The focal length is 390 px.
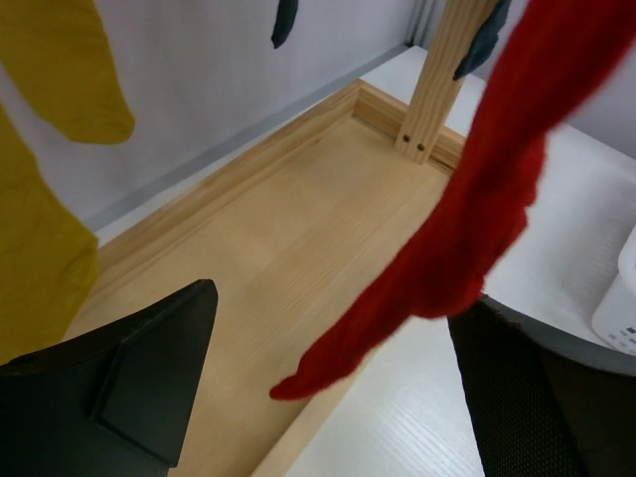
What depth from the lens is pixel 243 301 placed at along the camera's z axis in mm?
369

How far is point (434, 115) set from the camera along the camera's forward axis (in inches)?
18.12

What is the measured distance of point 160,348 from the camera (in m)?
0.104

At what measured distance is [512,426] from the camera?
0.309 ft

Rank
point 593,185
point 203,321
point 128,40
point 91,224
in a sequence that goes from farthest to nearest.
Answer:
point 593,185 > point 91,224 > point 128,40 > point 203,321

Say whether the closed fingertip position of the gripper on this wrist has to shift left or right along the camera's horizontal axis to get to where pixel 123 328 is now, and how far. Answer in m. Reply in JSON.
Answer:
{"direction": "left", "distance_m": 0.051}

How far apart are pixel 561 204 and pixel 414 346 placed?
1.017ft

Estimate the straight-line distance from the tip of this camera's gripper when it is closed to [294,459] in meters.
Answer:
0.200

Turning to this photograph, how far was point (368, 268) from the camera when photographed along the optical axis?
40.8cm

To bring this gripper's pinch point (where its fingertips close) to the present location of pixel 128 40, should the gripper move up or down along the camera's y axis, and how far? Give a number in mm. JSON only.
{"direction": "up", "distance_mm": 197}

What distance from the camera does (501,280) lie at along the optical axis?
426 mm

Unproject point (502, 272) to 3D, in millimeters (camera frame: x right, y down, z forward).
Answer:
(201, 38, 433)

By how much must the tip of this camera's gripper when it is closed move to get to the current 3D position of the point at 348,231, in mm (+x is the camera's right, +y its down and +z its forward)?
(27, -28, 285)

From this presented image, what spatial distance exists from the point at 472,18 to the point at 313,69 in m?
0.267

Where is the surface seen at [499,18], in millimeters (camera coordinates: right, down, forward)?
(168, -210, 365)

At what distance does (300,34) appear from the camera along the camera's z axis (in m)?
0.517

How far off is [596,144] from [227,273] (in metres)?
0.600

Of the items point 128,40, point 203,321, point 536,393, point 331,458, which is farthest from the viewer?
point 128,40

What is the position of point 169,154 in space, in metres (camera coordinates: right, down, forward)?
(-0.184, -0.101, 0.462)

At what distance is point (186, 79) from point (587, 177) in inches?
21.72

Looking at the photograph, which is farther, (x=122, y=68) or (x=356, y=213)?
(x=356, y=213)

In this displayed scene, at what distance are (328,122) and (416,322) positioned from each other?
28.2 centimetres

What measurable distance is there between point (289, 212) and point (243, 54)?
7.83 inches

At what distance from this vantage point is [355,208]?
0.456 meters

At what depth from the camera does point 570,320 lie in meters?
0.406

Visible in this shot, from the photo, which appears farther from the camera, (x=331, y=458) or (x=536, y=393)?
(x=331, y=458)

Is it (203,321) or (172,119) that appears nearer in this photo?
(203,321)
